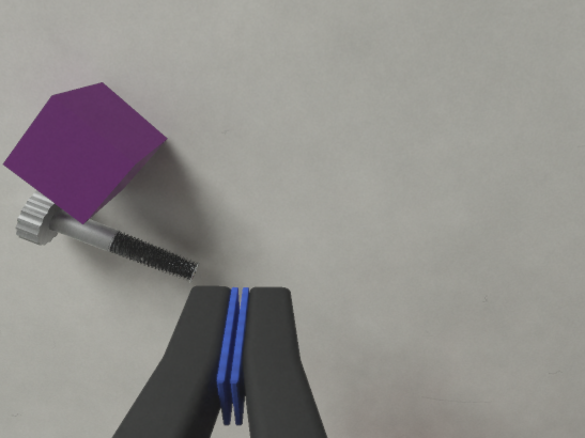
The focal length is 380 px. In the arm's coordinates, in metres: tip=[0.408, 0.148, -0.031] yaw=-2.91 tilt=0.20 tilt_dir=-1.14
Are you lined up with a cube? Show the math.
Cube: pixel (83, 149)
Where the gripper would land: (261, 223)
Gap right in the image ≈ -0.044 m
Gap up in the image ≈ 0.034 m
Image right, in the arm's axes = (cos(yaw), sin(yaw)) = (cos(-2.91), sin(-2.91)) = (-0.973, -0.230)
Image up, in the arm's axes = (-sin(yaw), cos(yaw)) = (0.230, -0.973)
Move = gap right × image right + gap up × image up = -0.044 × (-0.973, -0.230) + 0.034 × (0.230, -0.973) = (0.051, -0.023) m
Target = tip + move = (0.408, 0.148) + (0.051, -0.023) = (0.459, 0.125) m
Length of the move = √(0.051² + (-0.023)²) = 0.056 m
Lined up (within 0.02 m)? 0.056 ≥ 0.02, so no
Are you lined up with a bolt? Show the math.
Bolt: pixel (54, 219)
Where the gripper would land: (261, 223)
Gap right in the image ≈ -0.067 m
Gap up in the image ≈ 0.005 m
Image right, in the arm's axes = (cos(yaw), sin(yaw)) = (cos(-2.91), sin(-2.91)) = (-0.973, -0.230)
Image up, in the arm's axes = (-sin(yaw), cos(yaw)) = (0.230, -0.973)
Move = gap right × image right + gap up × image up = -0.067 × (-0.973, -0.230) + 0.005 × (0.230, -0.973) = (0.066, 0.011) m
Target = tip + move = (0.408, 0.148) + (0.066, 0.011) = (0.474, 0.159) m
Length of the move = √(0.066² + 0.011²) = 0.067 m
Lined up (within 0.02 m)? 0.067 ≥ 0.02, so no
